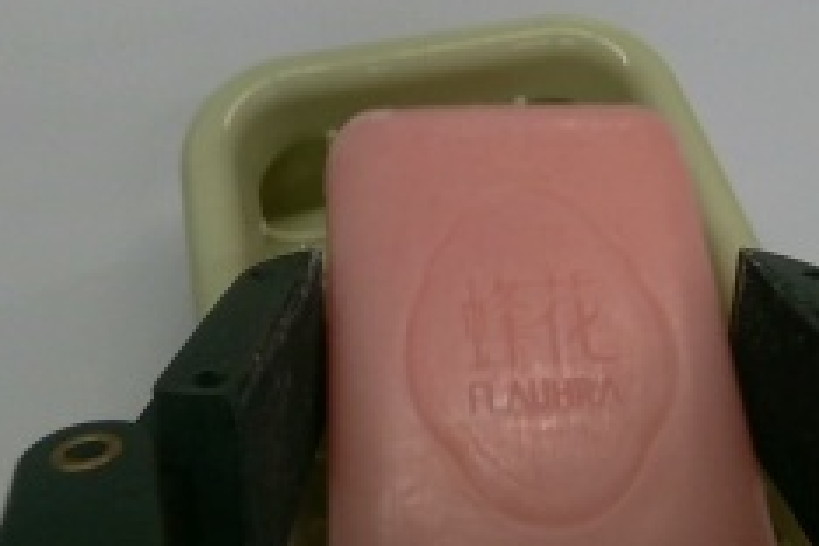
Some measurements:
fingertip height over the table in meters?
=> 0.030
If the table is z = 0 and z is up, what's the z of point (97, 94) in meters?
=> 0.000
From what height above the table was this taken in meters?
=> 0.135
